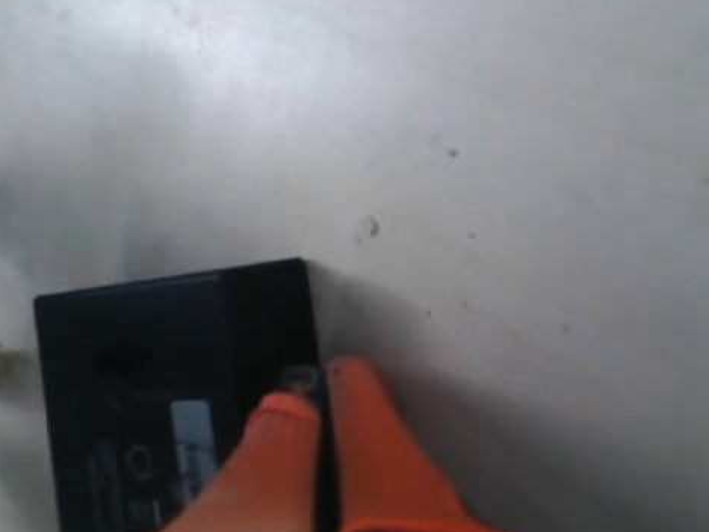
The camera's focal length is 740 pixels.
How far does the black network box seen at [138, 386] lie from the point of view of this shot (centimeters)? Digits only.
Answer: 13
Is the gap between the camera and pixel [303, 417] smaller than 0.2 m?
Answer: Yes.
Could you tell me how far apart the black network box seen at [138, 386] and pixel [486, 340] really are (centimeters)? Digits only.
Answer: 6
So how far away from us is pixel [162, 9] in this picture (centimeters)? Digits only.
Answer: 16
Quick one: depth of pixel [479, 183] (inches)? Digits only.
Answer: 5
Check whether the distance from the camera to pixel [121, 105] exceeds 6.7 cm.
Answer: Yes.
